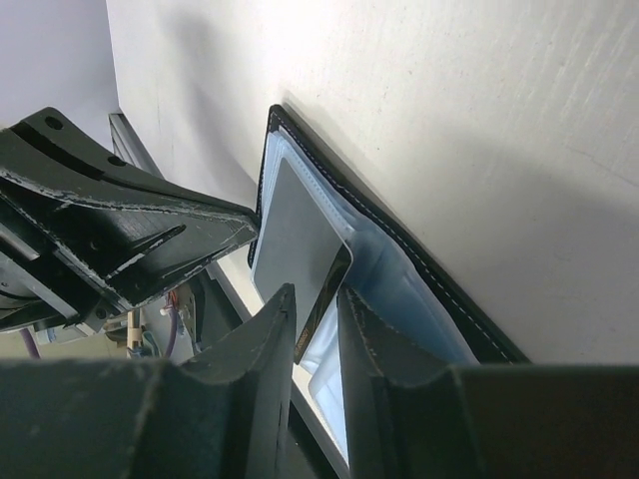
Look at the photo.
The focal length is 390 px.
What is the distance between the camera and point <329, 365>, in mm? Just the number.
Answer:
160
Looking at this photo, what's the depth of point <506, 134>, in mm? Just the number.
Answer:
92
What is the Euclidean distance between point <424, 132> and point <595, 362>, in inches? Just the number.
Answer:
2.8
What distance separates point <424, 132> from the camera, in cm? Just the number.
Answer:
11.2
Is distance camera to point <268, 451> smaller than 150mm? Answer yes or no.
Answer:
yes
